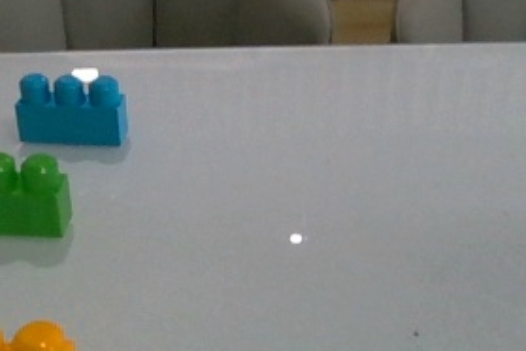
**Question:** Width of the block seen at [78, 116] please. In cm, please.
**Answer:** It's about 6.3 centimeters across.

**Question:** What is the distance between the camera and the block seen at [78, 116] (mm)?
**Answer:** The camera is 670 millimeters from the block seen at [78, 116].

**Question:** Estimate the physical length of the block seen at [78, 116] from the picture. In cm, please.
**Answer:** 10.0 centimeters end to end.

